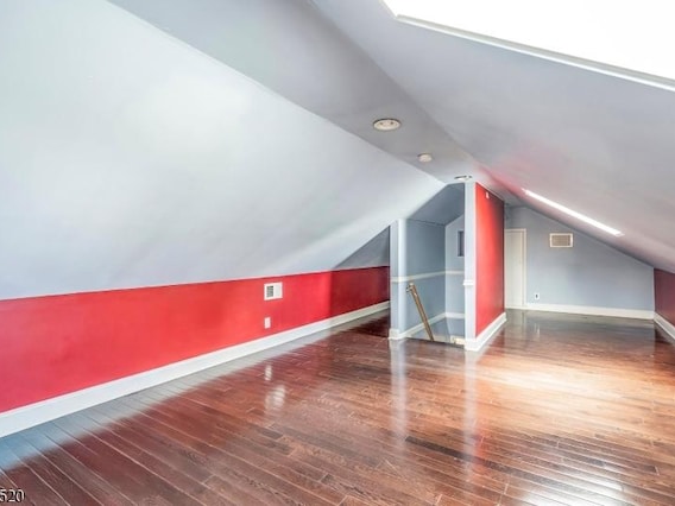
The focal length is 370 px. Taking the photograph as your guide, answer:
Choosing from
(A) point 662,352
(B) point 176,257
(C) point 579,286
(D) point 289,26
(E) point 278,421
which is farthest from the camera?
(C) point 579,286

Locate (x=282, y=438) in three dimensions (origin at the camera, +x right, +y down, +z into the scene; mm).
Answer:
(-388, 1303, 2567)

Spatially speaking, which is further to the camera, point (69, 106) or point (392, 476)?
point (392, 476)

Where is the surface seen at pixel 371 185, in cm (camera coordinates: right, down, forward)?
(37, -73, 399)

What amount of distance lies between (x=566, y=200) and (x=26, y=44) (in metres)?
3.88

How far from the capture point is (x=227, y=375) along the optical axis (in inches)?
151

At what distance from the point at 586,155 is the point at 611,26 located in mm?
1047

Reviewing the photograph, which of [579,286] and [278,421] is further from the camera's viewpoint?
[579,286]

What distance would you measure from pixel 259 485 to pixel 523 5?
242 cm

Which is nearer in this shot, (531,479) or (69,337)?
(531,479)

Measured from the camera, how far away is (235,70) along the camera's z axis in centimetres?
193

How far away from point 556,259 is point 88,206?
8.15 metres

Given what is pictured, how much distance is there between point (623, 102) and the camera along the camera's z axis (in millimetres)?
1020

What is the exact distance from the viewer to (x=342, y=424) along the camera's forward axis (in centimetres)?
277

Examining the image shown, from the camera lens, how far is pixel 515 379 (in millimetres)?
3698

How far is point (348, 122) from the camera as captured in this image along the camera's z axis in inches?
106

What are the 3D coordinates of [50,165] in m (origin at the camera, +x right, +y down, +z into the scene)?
(-1.53, -0.46, 1.95)

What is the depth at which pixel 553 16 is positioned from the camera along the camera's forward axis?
2.88 ft

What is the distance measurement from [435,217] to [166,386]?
5.13 m

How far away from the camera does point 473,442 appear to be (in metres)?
2.48

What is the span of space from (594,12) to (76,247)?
9.98ft

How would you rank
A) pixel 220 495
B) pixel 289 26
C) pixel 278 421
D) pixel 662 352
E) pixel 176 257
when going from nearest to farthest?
pixel 289 26 → pixel 220 495 → pixel 278 421 → pixel 176 257 → pixel 662 352

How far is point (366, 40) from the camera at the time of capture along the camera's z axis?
4.66ft
